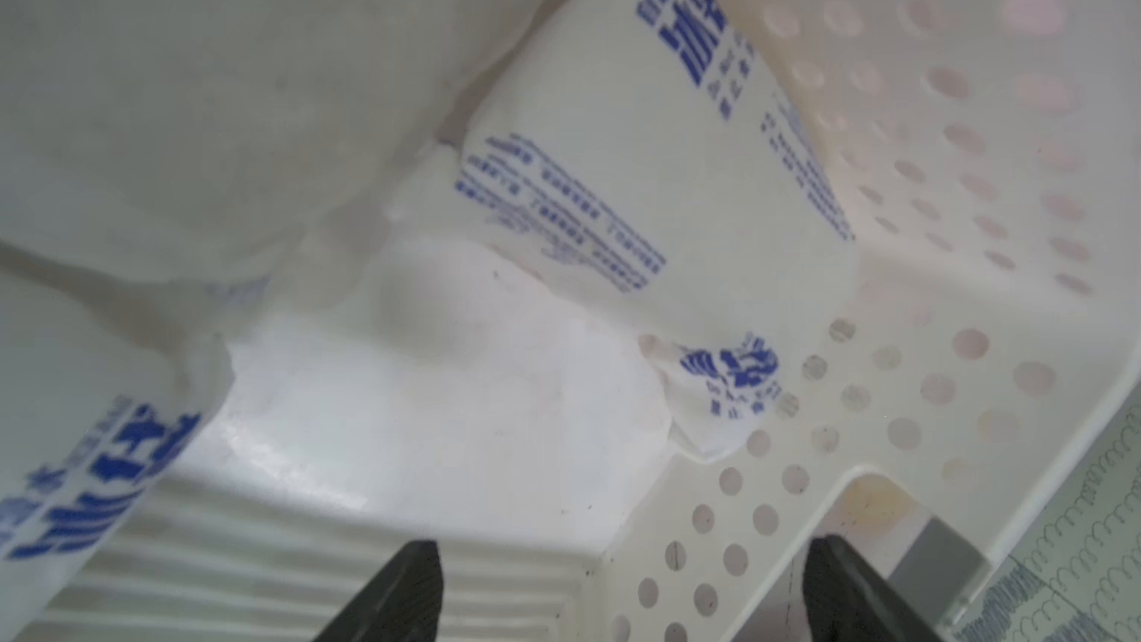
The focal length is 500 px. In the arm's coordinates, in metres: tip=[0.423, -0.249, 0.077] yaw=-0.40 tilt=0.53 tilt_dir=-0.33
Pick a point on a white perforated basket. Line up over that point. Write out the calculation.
White perforated basket: pixel (984, 2)
Spot straight below the gripper: (521, 400)
Error right in the image ≈ 0.058 m
Error up in the image ≈ 0.090 m
Image right, in the arm's axes = (cos(yaw), sin(yaw)) = (cos(-0.40), sin(-0.40)) = (0.921, -0.389)
Image up, in the arm's axes = (-sin(yaw), cos(yaw)) = (0.389, 0.921)
Move = error right × image right + error up × image up = 0.058 × (0.921, -0.389) + 0.090 × (0.389, 0.921) = (0.088, 0.060) m
Target = tip + move = (0.423, -0.249) + (0.088, 0.060) = (0.511, -0.189) m
Distance to move = √(0.088² + 0.060²) = 0.107 m
Lined up before moving (within 0.02 m)? 0.107 ≥ 0.02, so no
